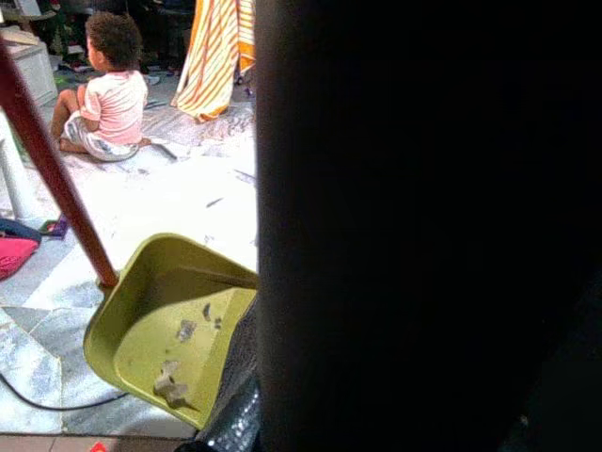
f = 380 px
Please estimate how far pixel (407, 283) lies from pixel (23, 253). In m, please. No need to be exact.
1.31 m
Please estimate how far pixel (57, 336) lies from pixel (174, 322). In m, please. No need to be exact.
0.48 m
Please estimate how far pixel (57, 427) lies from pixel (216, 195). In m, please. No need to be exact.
0.90 m
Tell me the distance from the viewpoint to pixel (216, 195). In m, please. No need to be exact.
1.50 m
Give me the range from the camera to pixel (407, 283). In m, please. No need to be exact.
0.06 m
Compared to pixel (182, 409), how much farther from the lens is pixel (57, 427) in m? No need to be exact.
0.21 m
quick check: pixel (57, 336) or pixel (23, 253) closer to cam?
pixel (57, 336)
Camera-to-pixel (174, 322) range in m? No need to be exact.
0.66 m
